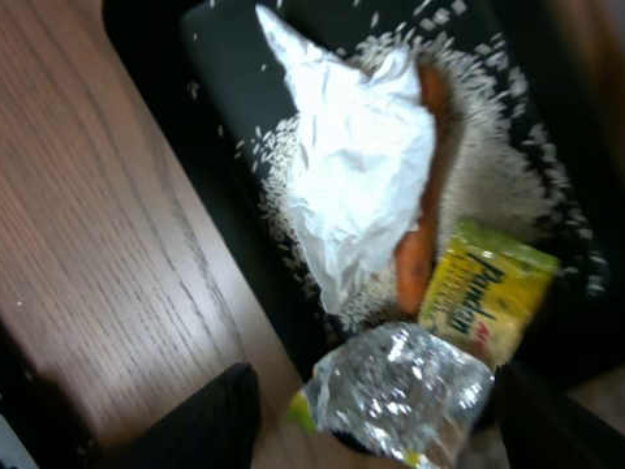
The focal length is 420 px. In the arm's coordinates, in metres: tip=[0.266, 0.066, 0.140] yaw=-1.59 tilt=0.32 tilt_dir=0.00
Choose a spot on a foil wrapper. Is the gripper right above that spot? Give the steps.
Foil wrapper: pixel (397, 390)
Spot straight below the gripper: (372, 264)
Error right in the picture ≈ 0.014 m
Error up in the picture ≈ -0.061 m
Picture right, in the arm's axes = (cos(yaw), sin(yaw)) = (cos(-1.59), sin(-1.59)) = (-0.019, -1.000)
Picture up, in the arm's axes = (-sin(yaw), cos(yaw)) = (1.000, -0.019)
Move = error right · picture right + error up · picture up = 0.014 · (-0.019, -1.000) + (-0.061) · (1.000, -0.019) = (-0.061, -0.013) m
New position = tip + move = (0.266, 0.066) + (-0.061, -0.013) = (0.205, 0.053) m
Distance to move = √((-0.061)² + (-0.013)²) = 0.062 m
Lined up (within 0.02 m)? 0.062 ≥ 0.02, so no
